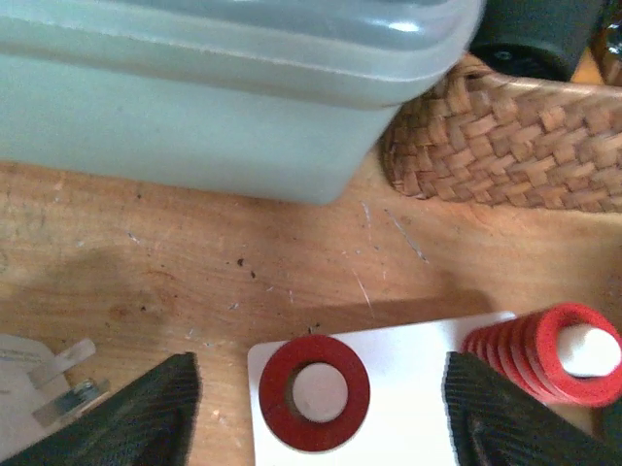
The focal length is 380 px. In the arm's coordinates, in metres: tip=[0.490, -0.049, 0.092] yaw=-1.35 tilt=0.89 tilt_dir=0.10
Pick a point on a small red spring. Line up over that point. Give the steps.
Small red spring: at (519, 347)
Spot straight below the gripper: (319, 371)
Gap right in the picture ≈ 0.067 m
Gap up in the picture ≈ 0.009 m
Picture right, in the arm's axes = (cos(yaw), sin(yaw)) = (cos(-1.35), sin(-1.35)) = (0.219, -0.976)
Picture up, in the arm's axes = (-sin(yaw), cos(yaw)) = (0.976, 0.219)
Move = gap right * picture right + gap up * picture up = 0.067 * (0.219, -0.976) + 0.009 * (0.976, 0.219) = (0.023, -0.063) m
New position = tip + move = (0.490, -0.049) + (0.023, -0.063) = (0.513, -0.112) m
Distance to move = sqrt(0.023^2 + (-0.063)^2) = 0.067 m
Already lined up (within 0.02 m)? 0.067 >= 0.02, so no
